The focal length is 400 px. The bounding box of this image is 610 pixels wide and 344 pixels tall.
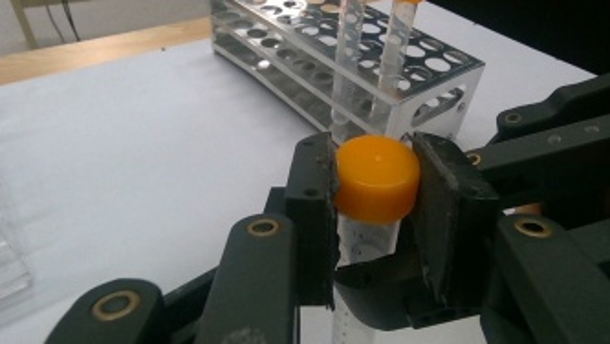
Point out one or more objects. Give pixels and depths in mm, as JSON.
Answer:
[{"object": "cap", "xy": [378, 178], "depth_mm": 90}]

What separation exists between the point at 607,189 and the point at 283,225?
111 mm

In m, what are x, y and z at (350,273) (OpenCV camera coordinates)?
(0.012, 0.027, 0.105)

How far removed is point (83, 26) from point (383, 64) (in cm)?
208.7

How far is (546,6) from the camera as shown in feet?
3.176

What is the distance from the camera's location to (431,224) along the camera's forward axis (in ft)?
0.276

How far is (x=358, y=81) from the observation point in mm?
263

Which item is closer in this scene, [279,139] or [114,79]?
[279,139]

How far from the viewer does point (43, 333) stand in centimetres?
20.2

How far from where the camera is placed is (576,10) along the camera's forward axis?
909mm

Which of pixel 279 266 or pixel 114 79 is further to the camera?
pixel 114 79

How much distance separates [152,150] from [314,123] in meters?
0.125

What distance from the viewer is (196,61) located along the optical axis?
0.410 m

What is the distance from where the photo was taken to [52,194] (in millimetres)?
267

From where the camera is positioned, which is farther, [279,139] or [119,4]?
[119,4]

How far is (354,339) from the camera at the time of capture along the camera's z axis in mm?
129

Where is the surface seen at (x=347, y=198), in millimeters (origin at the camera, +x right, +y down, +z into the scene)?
(10, 6, 92)

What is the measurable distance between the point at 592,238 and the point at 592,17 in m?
1.078
